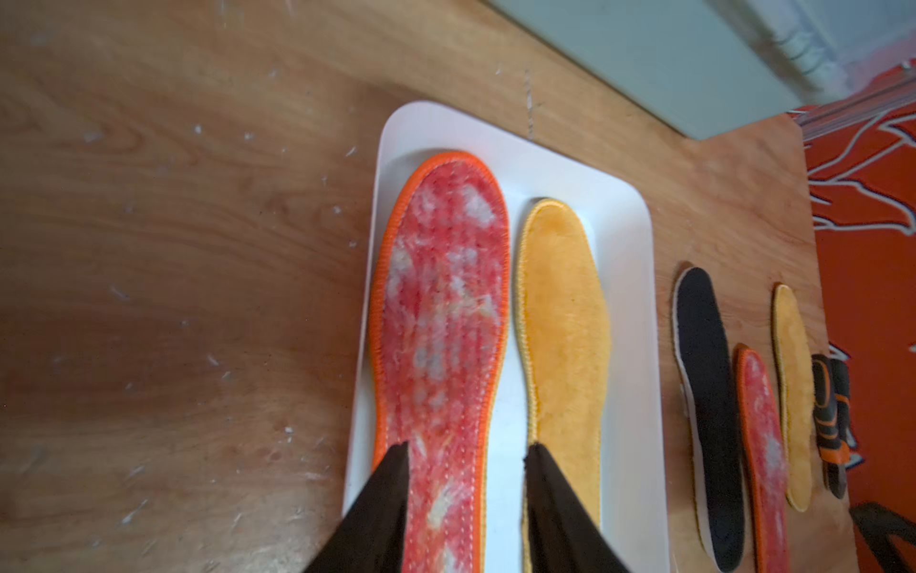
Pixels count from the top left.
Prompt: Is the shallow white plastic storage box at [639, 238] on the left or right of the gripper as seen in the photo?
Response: Right.

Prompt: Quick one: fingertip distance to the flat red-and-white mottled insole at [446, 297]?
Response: Roughly 7.7 centimeters.

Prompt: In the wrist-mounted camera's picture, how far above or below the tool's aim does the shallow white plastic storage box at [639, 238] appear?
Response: Up by 1.1 centimeters.

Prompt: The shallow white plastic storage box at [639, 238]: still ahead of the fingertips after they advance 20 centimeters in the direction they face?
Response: Nope.

